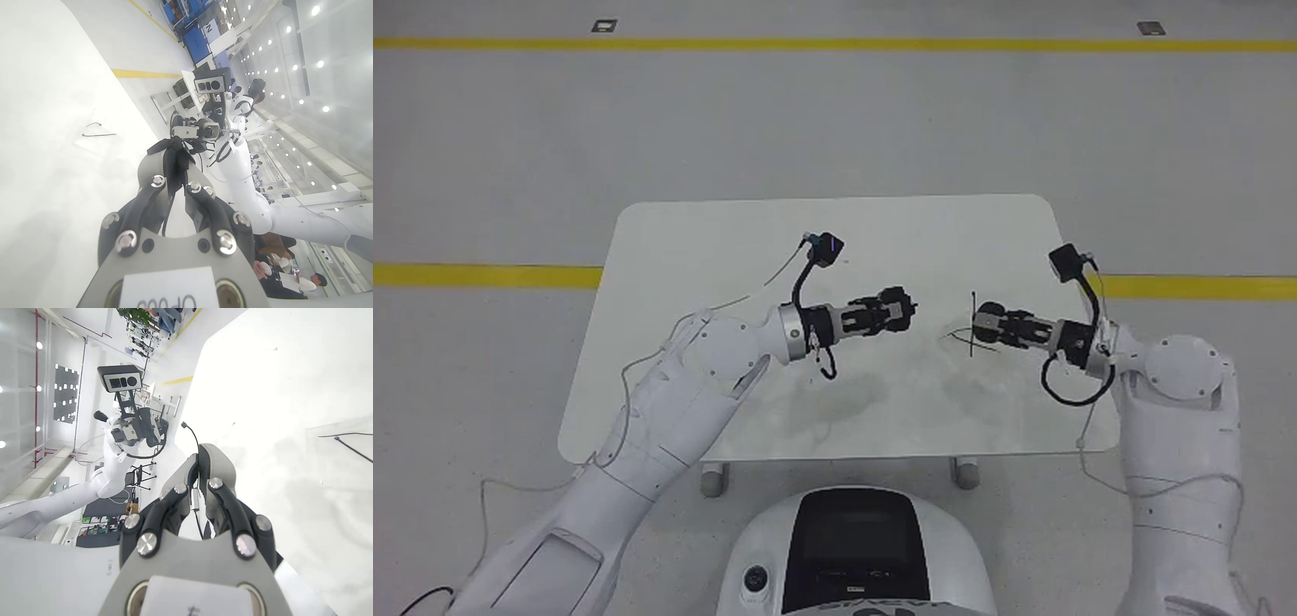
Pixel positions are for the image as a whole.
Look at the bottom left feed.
**How far into the scene is pixel (343,379), counting from the camera in centimeters?**
Roughly 21.1 centimeters

**Distance of pixel (55,385) from the lens in centimeters?**
Roughly 504.9 centimeters

**Find the real distance, not the image one, between pixel (343,379) and pixel (337,509). I need it in centimeters.**
Roughly 20.6 centimeters

**Compute the depth of pixel (337,509) in camera coordinates. I need it in centimeters.**
Roughly 19.1 centimeters

**depth of pixel (95,386)
I need it in centimeters.**
Roughly 548.6 centimeters

**i need the depth for pixel (214,521)
I need it in centimeters.**
Roughly 9.0 centimeters

**How far back from the lens is pixel (216,508) in centimeters?**
Roughly 8.5 centimeters

**Depth of pixel (334,431) from the viewer in centimeters?**
Roughly 20.9 centimeters

